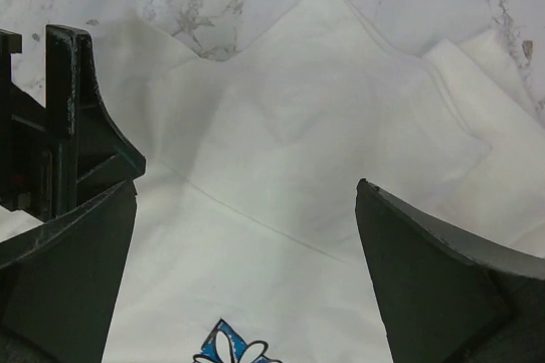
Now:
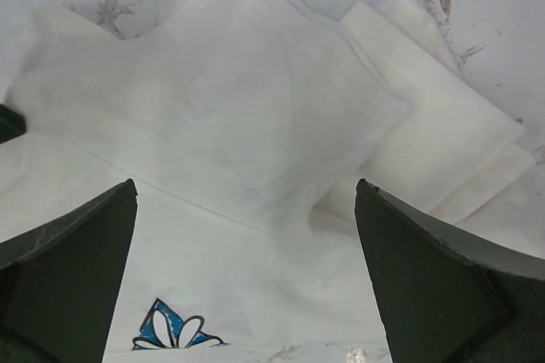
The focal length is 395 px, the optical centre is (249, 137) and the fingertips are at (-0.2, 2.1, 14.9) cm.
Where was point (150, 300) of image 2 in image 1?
[213, 319]
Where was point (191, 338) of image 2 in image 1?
[253, 360]
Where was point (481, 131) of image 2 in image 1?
out of view
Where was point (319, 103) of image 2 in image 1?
[399, 136]
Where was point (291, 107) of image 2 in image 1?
[372, 139]
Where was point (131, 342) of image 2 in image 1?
[191, 358]
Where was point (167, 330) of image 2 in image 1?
[229, 350]
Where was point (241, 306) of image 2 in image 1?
[306, 332]
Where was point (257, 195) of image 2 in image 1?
[338, 225]
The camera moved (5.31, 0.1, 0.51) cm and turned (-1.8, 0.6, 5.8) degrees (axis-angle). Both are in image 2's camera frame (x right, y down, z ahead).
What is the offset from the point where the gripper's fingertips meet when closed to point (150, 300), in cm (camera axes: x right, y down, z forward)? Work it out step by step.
In image 1: (213, 319)
Lens distortion: small
With the camera's turn undone = (213, 319) rotated by (1.8, -0.6, -5.8) degrees = (227, 307)
Parallax in x = 227 - 150 = 77 px
Pixels from centre = 227 - 249 = -22 px
Depth = (focal length * move right - pixels from centre * move ahead) / parallax = (395 * 5.31 - (-22) * 0.51) / 77 = (2097.45 - (-11.22)) / 77 = 2108.67 / 77 = 27.4 cm
Right of the camera = (x - centre x) * depth / focal length = (150 - 249) * 27.4 / 395 = -6.9 cm
Down from the camera = (y - centre y) * depth / focal length = (300 - 137) * 27.4 / 395 = 11.3 cm
Offset = (right, down, depth) - fingertips = (-6.9, 11.3, 27.4) - (-0.2, 2.1, 14.9) = (-6.7, 9.2, 12.5) cm
Would closing now pinch that exact spot? no
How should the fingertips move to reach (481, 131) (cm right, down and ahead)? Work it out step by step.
In image 1: out of view, so can't triangulate
Depth ≈ 26.6 cm
Right of the camera ≈ 15.8 cm
Down from the camera ≈ -0.4 cm
Offset = (right, down, depth) - fingertips = (15.8, -0.4, 26.6) - (-0.2, 2.1, 14.9) = (16.0, -2.5, 11.7) cm
Would closing now pinch that exact spot? no
